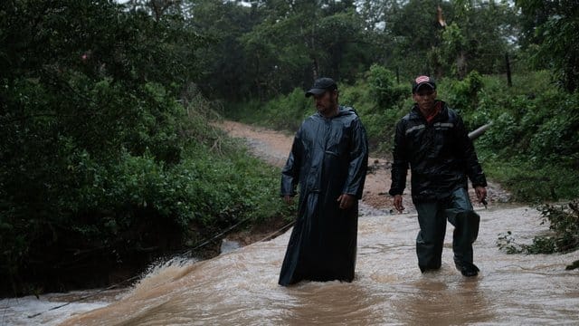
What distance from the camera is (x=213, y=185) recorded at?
42.3 feet

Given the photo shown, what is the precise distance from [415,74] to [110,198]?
19.9 metres

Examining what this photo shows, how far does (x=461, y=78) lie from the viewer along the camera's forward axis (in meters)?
21.9

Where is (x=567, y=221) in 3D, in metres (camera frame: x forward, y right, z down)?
(6.38, 2.90, 0.61)

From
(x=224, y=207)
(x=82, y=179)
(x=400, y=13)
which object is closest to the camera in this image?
(x=82, y=179)

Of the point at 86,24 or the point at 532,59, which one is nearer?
the point at 86,24

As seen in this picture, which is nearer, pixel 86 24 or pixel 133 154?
pixel 86 24

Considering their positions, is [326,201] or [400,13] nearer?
[326,201]

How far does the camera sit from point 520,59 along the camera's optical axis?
66.8 ft

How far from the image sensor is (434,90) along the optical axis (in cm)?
504

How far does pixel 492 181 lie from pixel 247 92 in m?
28.9

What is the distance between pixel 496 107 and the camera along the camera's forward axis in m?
17.1

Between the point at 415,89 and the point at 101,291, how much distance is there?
6.19 metres

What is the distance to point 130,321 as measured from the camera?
4574 millimetres

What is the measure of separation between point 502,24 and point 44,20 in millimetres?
24933

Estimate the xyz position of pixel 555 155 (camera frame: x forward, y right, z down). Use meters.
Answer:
(12.81, 5.55, -0.16)

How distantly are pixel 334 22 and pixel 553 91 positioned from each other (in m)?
21.7

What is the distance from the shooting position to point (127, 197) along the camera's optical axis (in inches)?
411

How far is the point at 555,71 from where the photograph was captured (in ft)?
36.1

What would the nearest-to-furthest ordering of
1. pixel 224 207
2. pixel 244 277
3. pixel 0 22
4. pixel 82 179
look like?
pixel 244 277
pixel 0 22
pixel 82 179
pixel 224 207

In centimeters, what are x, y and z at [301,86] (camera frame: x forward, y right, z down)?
(3919, 78, -489)

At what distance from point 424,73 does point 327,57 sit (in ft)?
36.0

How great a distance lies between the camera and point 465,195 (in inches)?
195
